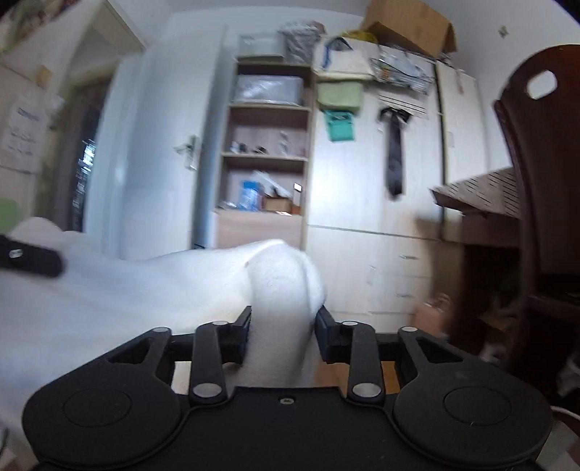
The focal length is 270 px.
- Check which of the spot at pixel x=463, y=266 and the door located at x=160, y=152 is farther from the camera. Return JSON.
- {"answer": "door located at x=160, y=152"}
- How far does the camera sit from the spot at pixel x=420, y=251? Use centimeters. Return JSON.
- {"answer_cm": 130}
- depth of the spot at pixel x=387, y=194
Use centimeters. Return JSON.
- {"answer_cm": 128}
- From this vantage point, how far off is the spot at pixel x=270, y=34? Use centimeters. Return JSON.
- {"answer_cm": 120}
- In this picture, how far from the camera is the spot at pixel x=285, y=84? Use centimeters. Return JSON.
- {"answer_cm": 127}
